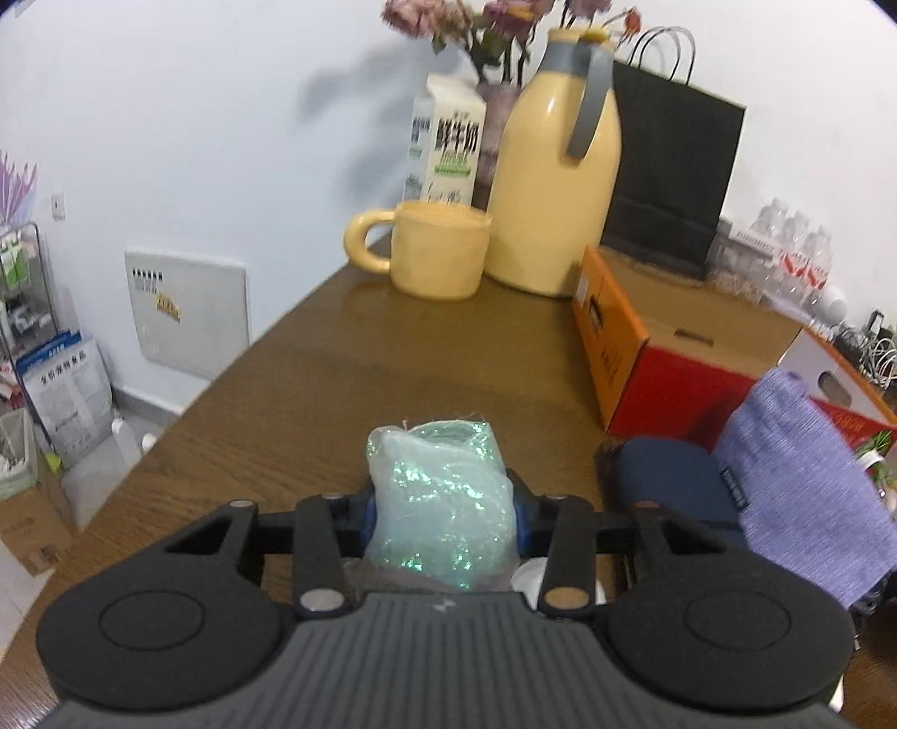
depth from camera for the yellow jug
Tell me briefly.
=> It's 39.2 cm away.
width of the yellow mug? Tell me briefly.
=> Best guess: 14.1 cm.
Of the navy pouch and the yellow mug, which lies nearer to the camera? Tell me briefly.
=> The navy pouch is nearer.
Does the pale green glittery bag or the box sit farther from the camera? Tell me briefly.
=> The box lies farther out.
